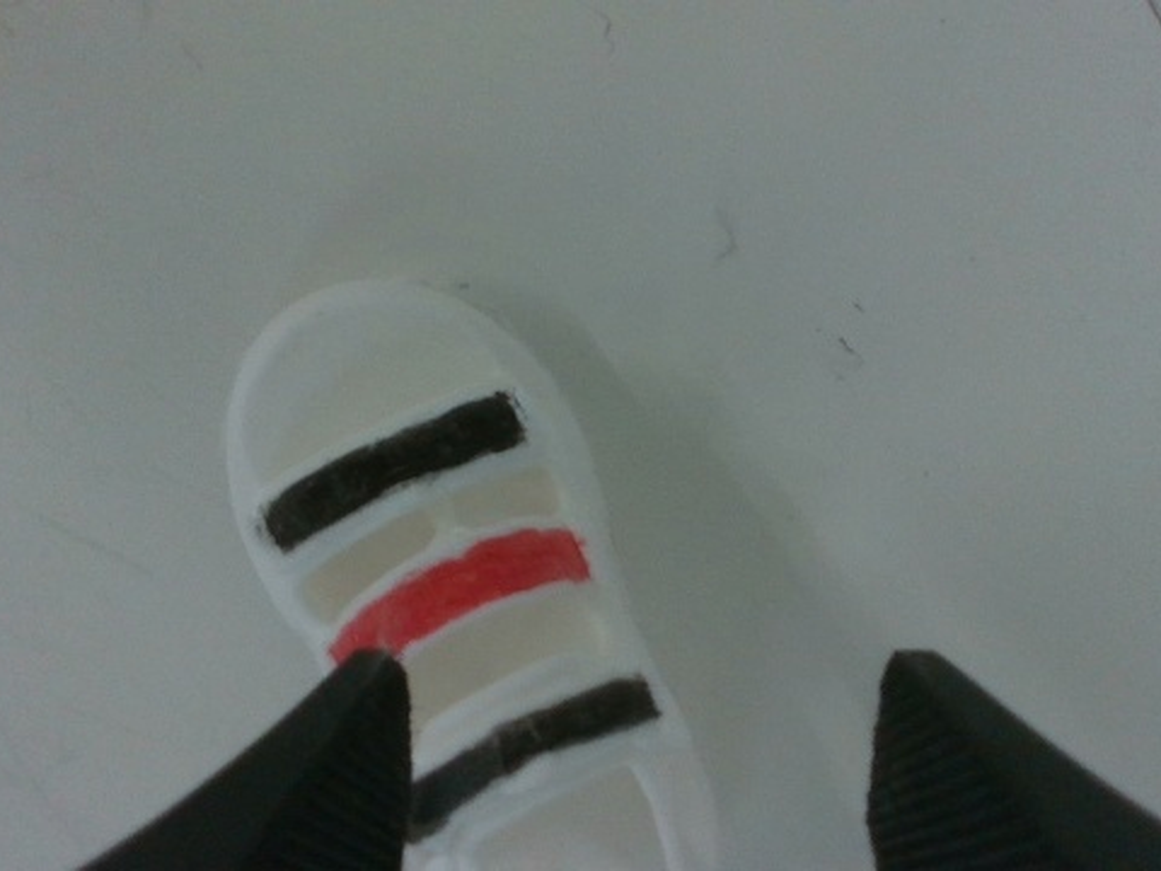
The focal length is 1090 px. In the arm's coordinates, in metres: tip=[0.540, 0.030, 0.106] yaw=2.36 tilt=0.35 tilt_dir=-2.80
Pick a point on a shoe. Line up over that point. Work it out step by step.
Shoe: pixel (451, 581)
Where the gripper would land: (568, 604)
Error right in the image ~ -0.020 m
Error up in the image ~ 0.006 m
Image right, in the arm's axes = (cos(yaw), sin(yaw)) = (cos(2.36), sin(2.36)) = (-0.710, 0.704)
Image up, in the arm's axes = (-sin(yaw), cos(yaw)) = (-0.704, -0.710)
Move = error right * image right + error up * image up = -0.020 * (-0.710, 0.704) + 0.006 * (-0.704, -0.710) = (0.010, -0.018) m
New position = tip + move = (0.540, 0.030) + (0.010, -0.018) = (0.550, 0.012) m
Length of the move = sqrt(0.010**2 + (-0.018)**2) = 0.021 m
Lined up already (within 0.02 m)? 0.021 >= 0.02, so no
